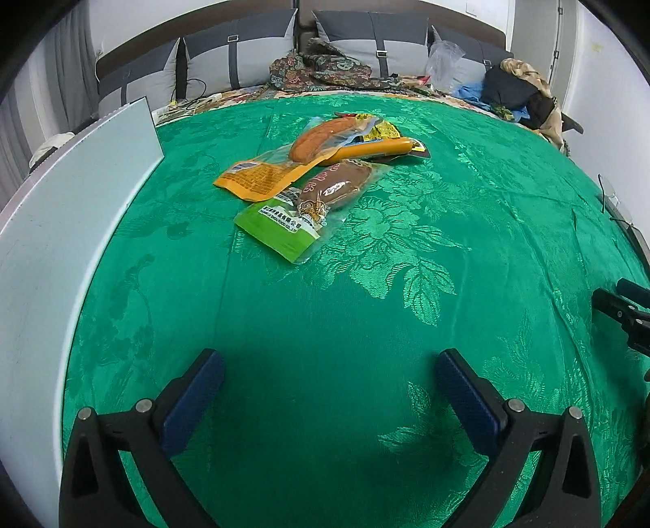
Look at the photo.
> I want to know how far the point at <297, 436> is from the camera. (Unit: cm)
9.1cm
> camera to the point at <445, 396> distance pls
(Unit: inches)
3.9in
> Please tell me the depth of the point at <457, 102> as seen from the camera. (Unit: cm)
74.7cm
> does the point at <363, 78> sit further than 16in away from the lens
Yes
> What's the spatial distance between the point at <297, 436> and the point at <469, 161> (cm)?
30.7cm
